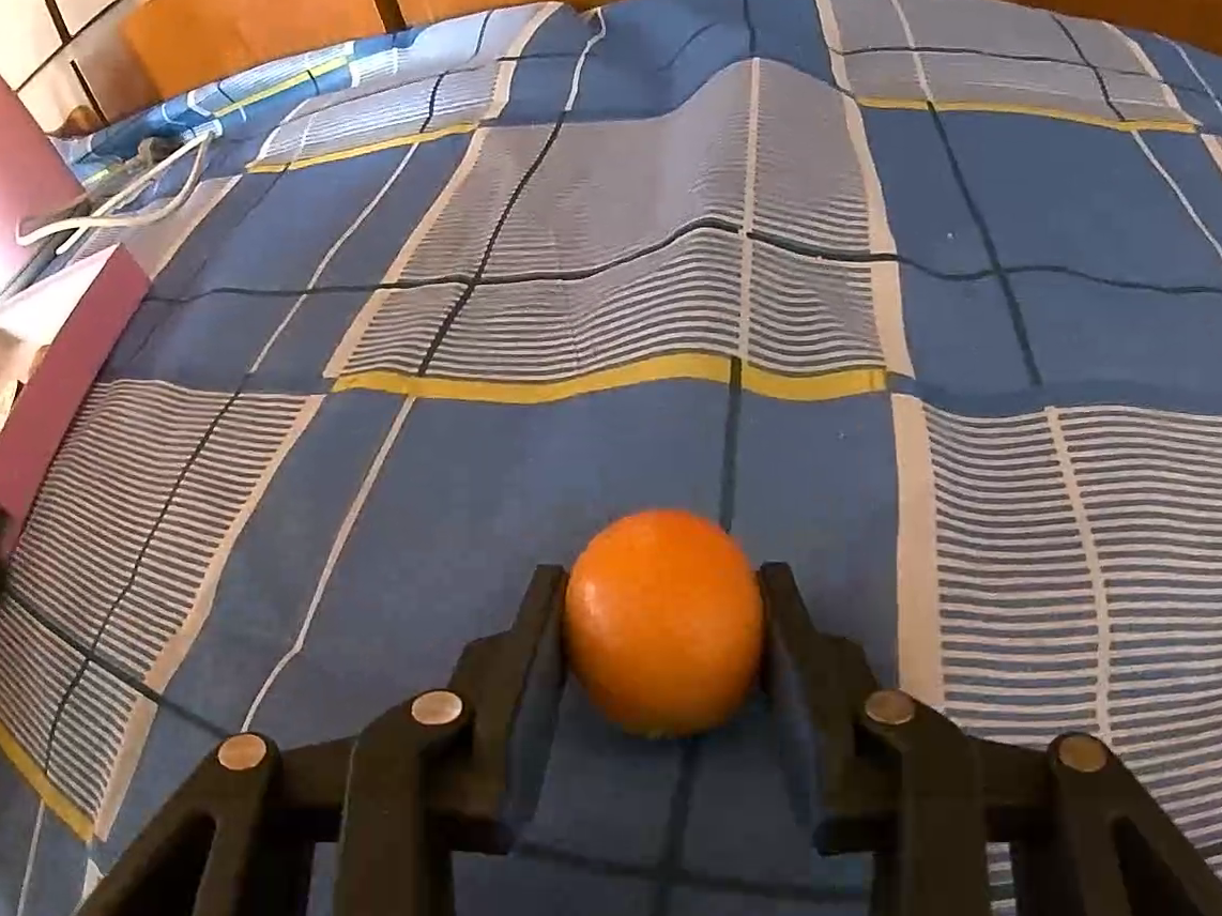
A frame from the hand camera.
The physical width of the small orange near x=665, y=609 comes out to 3.2 cm.
